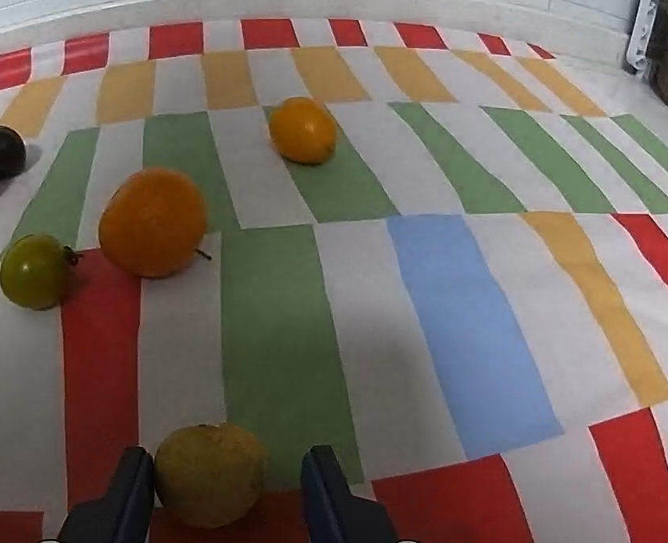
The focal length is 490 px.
The camera is separated from pixel (435, 478) by 0.132 meters.
Measured from the camera, pixel (150, 293) is 0.170 meters away.
The distance from pixel (592, 514) to pixel (399, 334) is 0.091 meters.
The picture puts pixel (153, 207) at a depth of 0.156 meters.
Measured from the camera, pixel (399, 334) is 0.169 meters away.
